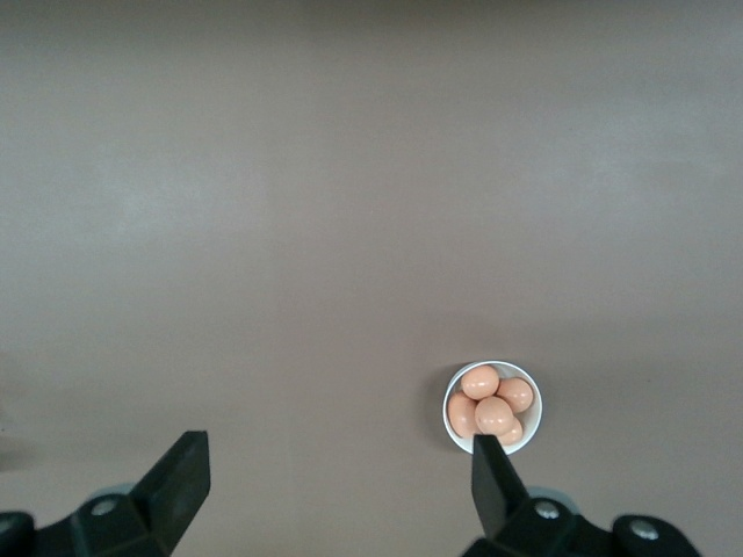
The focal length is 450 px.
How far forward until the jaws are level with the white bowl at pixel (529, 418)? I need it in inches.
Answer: 13.9
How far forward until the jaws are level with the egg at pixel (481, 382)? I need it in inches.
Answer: 13.5
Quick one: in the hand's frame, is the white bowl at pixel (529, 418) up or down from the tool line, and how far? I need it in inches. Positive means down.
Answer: 5.8
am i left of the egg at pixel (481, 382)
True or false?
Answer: true
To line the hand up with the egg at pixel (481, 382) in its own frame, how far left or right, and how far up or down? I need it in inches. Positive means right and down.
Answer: [5.4, 3.9]
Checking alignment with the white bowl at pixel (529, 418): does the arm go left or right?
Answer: right
